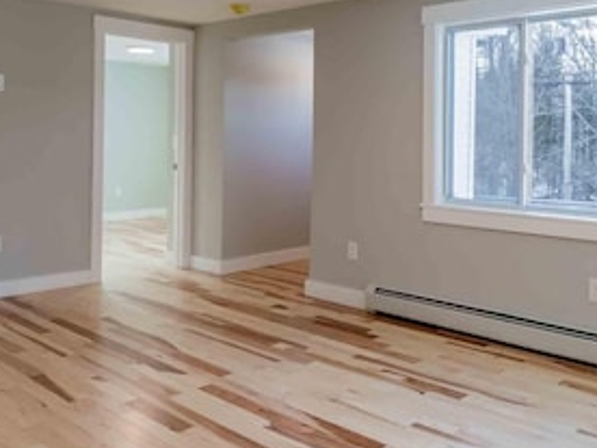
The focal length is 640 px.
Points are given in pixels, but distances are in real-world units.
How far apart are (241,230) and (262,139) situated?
2.82ft

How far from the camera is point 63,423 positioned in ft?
9.31

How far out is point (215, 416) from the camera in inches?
114

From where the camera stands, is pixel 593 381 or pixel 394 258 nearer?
pixel 593 381

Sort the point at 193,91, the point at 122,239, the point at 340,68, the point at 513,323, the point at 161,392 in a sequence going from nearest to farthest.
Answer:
the point at 161,392, the point at 513,323, the point at 340,68, the point at 193,91, the point at 122,239

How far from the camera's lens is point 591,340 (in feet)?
11.3

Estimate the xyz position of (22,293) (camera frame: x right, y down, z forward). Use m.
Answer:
(-2.05, 0.49, 5.02)

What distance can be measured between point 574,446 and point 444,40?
8.24 ft

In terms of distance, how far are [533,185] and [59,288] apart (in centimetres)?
362

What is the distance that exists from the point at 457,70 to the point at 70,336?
292 centimetres

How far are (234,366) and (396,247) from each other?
58.0 inches

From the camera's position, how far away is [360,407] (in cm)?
298

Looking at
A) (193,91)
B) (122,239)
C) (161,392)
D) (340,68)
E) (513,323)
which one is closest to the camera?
(161,392)

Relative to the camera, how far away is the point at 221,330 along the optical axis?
162 inches

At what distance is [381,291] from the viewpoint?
14.5 ft

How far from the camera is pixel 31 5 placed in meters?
4.82

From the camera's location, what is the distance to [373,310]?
4502 mm

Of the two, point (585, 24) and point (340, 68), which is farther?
point (340, 68)

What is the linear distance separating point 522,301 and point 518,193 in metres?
0.64

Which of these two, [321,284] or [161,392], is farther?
[321,284]

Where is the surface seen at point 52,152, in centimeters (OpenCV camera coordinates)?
(-191, -58, 509)

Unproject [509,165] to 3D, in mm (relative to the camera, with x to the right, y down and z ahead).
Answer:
(1318, -370, 3892)

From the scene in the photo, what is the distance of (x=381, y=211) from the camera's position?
14.6 feet
